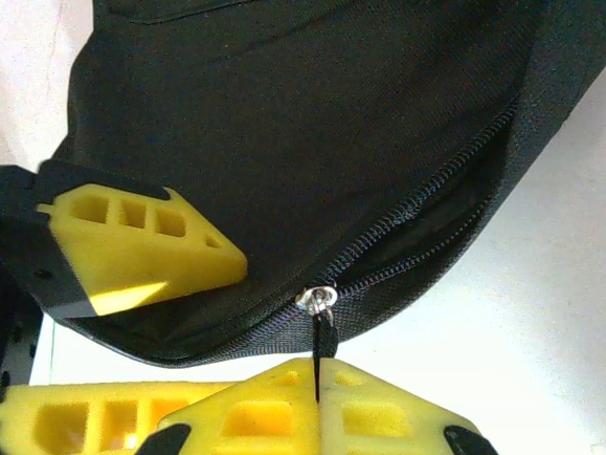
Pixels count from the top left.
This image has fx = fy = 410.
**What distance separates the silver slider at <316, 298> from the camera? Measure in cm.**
11.6 centimeters

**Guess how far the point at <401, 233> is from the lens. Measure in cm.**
11.8 centimeters

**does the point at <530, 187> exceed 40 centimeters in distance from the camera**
no

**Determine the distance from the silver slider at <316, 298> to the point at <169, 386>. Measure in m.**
0.045 meters

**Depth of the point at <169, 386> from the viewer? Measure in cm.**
10.6 centimeters

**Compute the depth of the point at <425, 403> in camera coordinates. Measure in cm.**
7.1 centimeters

